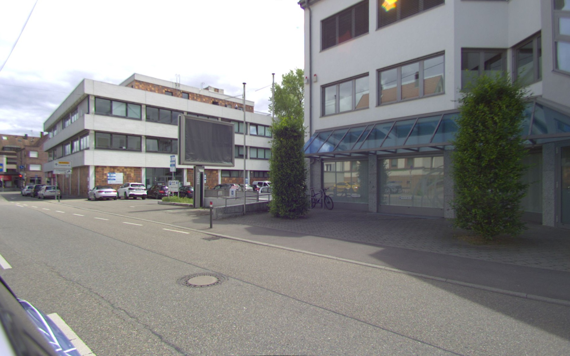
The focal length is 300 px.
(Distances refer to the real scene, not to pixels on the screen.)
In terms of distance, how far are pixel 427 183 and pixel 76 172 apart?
39504mm

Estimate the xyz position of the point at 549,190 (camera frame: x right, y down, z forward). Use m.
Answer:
(7.85, 0.39, 8.66)

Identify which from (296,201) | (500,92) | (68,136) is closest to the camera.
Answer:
(500,92)

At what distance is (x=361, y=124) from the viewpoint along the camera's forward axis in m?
13.2

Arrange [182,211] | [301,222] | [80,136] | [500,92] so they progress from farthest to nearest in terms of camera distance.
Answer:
[80,136] → [182,211] → [301,222] → [500,92]

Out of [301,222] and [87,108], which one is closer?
[301,222]

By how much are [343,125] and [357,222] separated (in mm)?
5359

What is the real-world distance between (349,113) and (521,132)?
7.37 meters

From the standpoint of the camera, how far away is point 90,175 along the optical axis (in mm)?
31251

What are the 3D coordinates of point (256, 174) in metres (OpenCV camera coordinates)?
(-3.74, -0.37, 47.08)

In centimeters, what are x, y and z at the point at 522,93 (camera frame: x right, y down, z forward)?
(546, -185, 670)

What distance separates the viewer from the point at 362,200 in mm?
13461

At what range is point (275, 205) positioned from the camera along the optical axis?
1156cm

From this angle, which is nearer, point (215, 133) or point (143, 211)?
point (143, 211)

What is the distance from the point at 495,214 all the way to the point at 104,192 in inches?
1150

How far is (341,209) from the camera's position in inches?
541

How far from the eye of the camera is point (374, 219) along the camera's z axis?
10.9 meters

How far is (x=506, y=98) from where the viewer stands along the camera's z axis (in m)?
6.80

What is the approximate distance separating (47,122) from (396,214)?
61090mm

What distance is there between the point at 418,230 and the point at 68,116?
47.0m

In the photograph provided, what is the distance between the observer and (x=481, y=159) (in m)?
6.79

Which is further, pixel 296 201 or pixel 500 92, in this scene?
pixel 296 201

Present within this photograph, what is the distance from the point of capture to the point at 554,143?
27.9 feet
